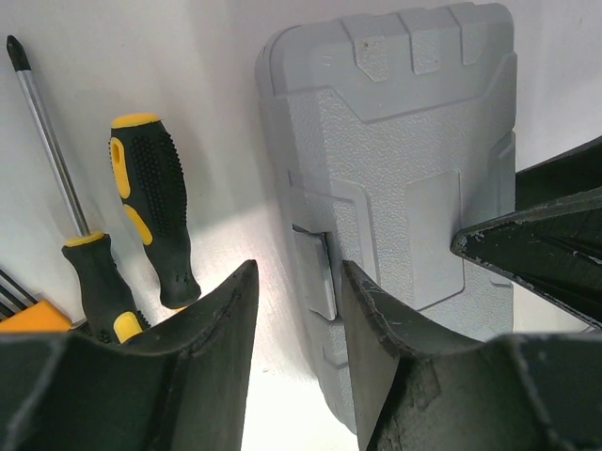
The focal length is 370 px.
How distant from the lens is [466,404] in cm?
4.3

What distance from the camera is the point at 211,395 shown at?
0.07 metres

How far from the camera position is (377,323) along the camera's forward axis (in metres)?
0.09

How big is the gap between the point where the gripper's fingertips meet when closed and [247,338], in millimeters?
39

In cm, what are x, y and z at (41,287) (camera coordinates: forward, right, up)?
(15.1, -10.9, -2.5)

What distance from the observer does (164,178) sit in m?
0.14

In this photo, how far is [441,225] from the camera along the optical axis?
16.9cm

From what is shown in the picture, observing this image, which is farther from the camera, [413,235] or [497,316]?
[497,316]

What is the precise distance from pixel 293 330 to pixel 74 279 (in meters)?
0.11

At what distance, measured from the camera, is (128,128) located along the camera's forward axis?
130mm

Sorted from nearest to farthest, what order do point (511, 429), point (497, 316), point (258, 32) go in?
point (511, 429) < point (258, 32) < point (497, 316)

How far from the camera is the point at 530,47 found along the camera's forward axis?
0.23m

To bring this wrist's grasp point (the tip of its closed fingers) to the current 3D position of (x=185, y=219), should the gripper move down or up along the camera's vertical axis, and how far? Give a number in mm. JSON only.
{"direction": "up", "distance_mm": 21}

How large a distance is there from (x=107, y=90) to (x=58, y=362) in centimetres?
14.0

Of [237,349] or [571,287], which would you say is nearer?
[237,349]

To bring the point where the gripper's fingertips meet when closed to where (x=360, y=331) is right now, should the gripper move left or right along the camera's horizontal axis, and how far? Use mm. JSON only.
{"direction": "right", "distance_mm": 17}

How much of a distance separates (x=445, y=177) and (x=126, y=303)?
14.8 cm

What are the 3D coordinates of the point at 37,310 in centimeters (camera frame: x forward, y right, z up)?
(14.9, -11.0, -3.5)

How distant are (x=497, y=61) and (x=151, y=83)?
0.15 meters

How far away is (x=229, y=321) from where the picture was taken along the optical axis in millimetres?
90

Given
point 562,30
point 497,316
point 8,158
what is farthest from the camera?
point 562,30

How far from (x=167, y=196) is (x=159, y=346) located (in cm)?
8.3

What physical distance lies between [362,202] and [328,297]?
0.143ft

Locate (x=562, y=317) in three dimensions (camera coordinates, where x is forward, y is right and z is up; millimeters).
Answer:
(318, 227, -80)

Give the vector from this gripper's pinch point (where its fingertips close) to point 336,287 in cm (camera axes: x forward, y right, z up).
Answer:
(0.8, 1.6, -0.8)

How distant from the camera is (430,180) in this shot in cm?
16.0

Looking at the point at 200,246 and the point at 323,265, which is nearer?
the point at 323,265
